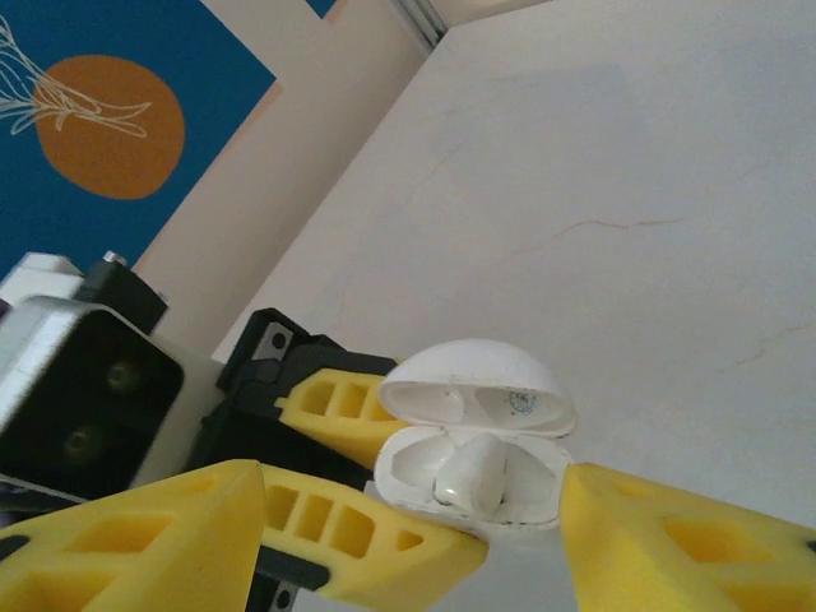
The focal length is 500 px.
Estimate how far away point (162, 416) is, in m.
0.137
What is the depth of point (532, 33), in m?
0.572
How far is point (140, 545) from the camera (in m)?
0.072
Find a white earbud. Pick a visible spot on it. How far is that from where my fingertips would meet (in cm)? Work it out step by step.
Where the fingertips would meet: pixel (412, 485), depth ≈ 9.4 cm
White earbud: pixel (468, 483), depth ≈ 10.4 cm
Forward = object depth − fingertip depth = 10.4 − 9.4 = 1.0 cm
Right of the fingertips ≈ 1.2 cm
Down from the fingertips ≈ 0.4 cm
Straight-line distance = √(forward² + right² + down²) = √(1.0² + 1.2² + 0.4²) = 1.6 cm
